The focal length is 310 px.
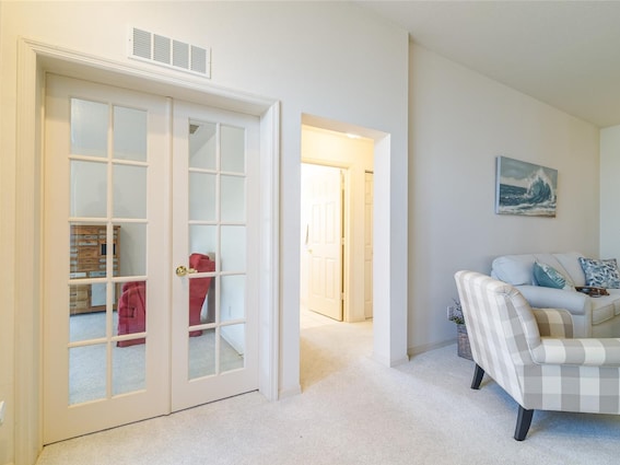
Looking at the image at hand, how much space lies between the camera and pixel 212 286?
82.6 inches

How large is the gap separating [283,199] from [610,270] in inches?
165

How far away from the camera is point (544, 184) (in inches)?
161

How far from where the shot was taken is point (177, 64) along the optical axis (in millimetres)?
1802

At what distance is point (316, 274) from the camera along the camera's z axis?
464 cm

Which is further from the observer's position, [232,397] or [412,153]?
[412,153]

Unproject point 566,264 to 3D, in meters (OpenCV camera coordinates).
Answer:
(3.20, 0.39, 3.82)

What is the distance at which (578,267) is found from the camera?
3.86 m

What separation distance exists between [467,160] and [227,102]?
2.58 m

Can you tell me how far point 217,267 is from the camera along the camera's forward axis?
2.10 meters

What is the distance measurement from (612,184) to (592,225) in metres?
0.75

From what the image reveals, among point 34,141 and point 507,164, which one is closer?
point 34,141

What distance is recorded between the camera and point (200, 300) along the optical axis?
2073 millimetres

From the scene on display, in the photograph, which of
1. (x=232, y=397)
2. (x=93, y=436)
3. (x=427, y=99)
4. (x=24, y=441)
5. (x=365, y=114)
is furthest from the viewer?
(x=427, y=99)

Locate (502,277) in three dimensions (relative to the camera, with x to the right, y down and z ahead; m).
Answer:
(2.02, 0.47, 3.23)

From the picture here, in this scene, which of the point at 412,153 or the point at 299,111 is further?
the point at 412,153

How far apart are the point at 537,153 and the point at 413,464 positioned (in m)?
4.16

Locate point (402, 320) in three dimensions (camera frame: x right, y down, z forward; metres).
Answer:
(0.82, 0.77, 2.73)

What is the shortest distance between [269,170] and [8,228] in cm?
137

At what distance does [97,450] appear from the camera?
1.62 m

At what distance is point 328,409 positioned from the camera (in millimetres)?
1999

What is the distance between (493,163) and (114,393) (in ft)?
13.4

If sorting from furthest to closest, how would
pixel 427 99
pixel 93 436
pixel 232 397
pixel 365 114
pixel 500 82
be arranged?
pixel 500 82 > pixel 427 99 > pixel 365 114 > pixel 232 397 > pixel 93 436
